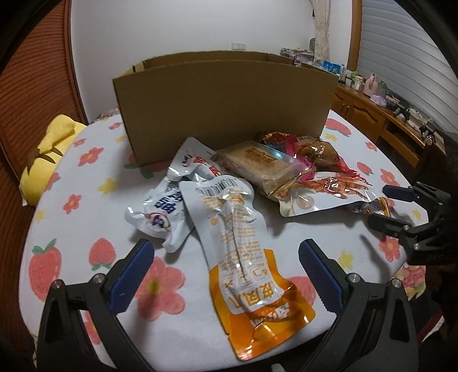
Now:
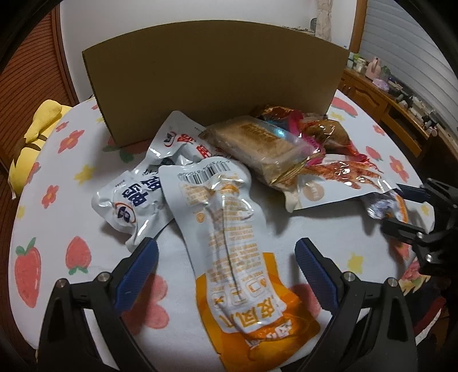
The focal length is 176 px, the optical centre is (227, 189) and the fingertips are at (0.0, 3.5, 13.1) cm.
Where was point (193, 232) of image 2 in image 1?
[208, 233]
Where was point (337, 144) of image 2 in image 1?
[327, 162]
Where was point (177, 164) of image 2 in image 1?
[194, 181]
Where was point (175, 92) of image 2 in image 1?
[190, 121]
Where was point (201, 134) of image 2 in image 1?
[213, 157]
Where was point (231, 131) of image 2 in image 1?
[238, 154]
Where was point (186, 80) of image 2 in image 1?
[200, 111]
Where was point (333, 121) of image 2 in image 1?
[324, 142]
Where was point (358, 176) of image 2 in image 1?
[346, 188]
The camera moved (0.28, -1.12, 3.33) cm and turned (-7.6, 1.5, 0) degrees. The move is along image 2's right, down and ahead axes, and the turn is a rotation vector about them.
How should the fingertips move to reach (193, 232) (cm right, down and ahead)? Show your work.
Match in image 1: (208, 233)
Lens distortion: small
With the camera's turn undone = (208, 233) rotated by (7.6, -1.5, 0) degrees = (204, 209)
Shift in y = 209 - 232 = -23 px
Pixels from centre = 209 - 189 = 20 px
Depth = (focal length · move down - pixels from centre · move ahead) / shift = (176 · (-1.12) - 20 · 3.33) / (-23) = (-197.12 - 66.6) / (-23) = -263.72 / (-23) = 11.5 cm
Right of the camera = (x - centre x) · depth / focal length = (193 - 227) · 11.5 / 176 = -2.2 cm
Down from the camera = (y - centre y) · depth / focal length = (232 - 189) · 11.5 / 176 = 2.8 cm
Offset = (right, down, depth) - fingertips = (-2.2, 2.8, 11.5) - (0.0, 3.5, 13.1) = (-2.2, -0.7, -1.6) cm
Would closing now pinch that exact spot? maybe
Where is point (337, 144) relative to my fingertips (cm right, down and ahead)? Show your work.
Match in image 1: (327, 162)
Lens distortion: too large to triangulate
Depth by eye ≈ 16.2 cm
Right of the camera ≈ 12.1 cm
Down from the camera ≈ -5.0 cm
Offset = (right, down, depth) - fingertips = (12.1, -5.0, 16.2) - (0.0, 3.5, 13.1) = (12.1, -8.5, 3.1) cm
Would closing now pinch that exact spot? no
